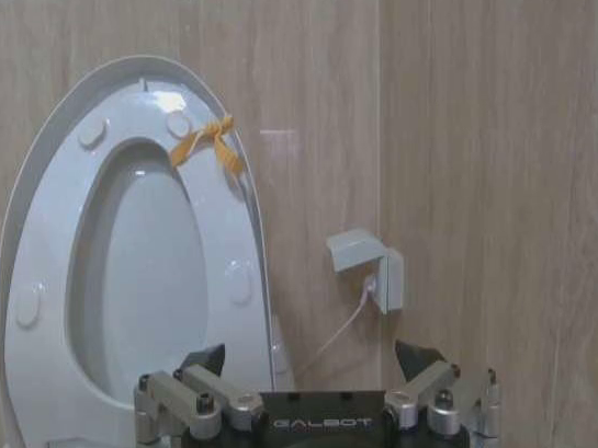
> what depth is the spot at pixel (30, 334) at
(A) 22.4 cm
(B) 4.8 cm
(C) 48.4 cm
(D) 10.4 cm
C
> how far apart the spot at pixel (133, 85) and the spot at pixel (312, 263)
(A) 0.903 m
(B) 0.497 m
B
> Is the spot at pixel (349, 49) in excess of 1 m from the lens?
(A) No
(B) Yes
A
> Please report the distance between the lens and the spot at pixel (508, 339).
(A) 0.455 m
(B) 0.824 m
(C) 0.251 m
A
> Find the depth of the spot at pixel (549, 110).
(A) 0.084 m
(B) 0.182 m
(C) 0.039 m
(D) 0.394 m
D
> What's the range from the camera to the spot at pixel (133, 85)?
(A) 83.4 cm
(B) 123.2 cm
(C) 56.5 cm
C
